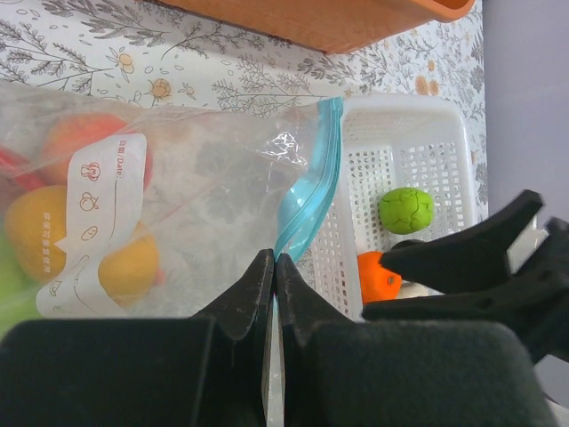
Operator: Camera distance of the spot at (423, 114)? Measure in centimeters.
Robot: 43.2 centimeters
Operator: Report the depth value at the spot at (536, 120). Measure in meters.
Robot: 0.712 meters
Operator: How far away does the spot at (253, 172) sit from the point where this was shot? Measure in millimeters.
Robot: 392 millimeters
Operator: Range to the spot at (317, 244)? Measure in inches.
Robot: 16.1 inches
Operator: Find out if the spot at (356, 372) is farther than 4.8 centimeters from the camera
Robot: no
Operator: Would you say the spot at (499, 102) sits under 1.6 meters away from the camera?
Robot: yes
